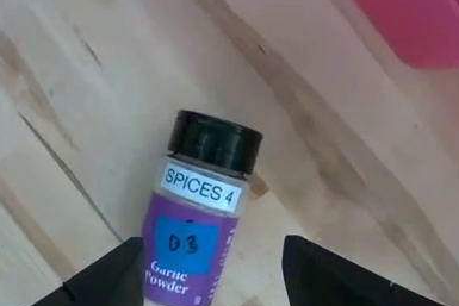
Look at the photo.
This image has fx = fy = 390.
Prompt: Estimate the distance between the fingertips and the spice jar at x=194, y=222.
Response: approximately 69 millimetres

